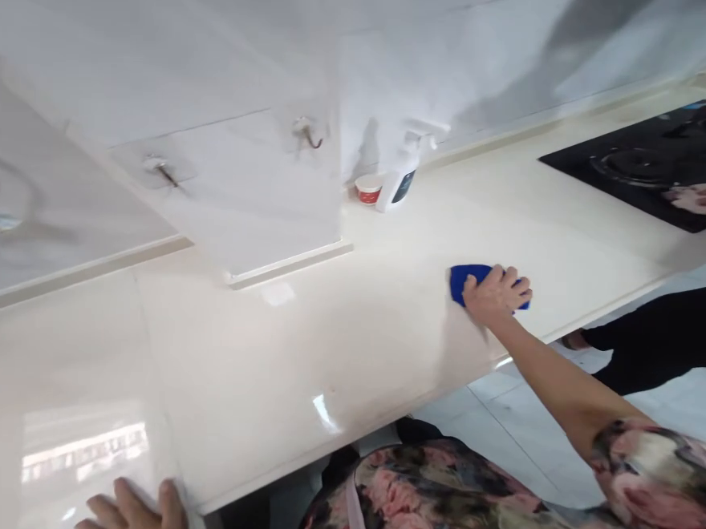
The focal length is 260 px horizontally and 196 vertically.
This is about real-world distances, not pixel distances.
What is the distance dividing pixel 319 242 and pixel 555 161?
0.779 meters

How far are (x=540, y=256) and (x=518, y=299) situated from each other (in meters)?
0.183

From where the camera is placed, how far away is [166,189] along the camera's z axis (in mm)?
259

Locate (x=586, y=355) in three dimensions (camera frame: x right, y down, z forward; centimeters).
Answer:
(101.2, 53.0, 131.1)

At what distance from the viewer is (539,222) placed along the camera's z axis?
0.698 m

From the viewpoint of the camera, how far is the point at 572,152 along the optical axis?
0.843 m

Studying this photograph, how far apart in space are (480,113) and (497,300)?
1.965 feet

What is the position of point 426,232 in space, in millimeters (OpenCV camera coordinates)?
(171, -103, 660)

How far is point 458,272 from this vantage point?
58.4cm

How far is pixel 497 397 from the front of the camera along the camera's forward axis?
3.904 ft

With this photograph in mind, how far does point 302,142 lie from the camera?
291 millimetres

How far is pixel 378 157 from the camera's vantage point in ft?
2.073

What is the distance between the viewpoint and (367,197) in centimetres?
66.7

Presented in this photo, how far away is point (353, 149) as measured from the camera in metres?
0.576

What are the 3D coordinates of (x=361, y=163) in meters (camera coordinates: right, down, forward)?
(0.015, -0.317, 0.627)
